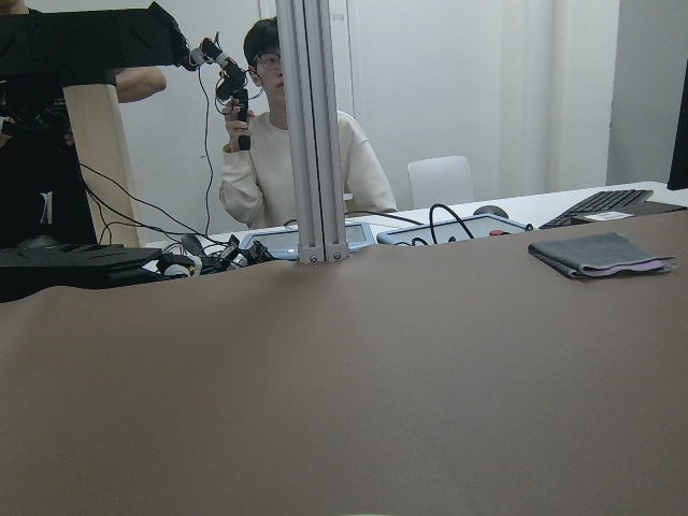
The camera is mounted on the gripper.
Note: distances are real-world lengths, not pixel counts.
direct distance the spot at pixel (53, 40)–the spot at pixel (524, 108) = 211 centimetres
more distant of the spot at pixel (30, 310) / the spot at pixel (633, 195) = the spot at pixel (633, 195)
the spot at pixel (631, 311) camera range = 48 centimetres
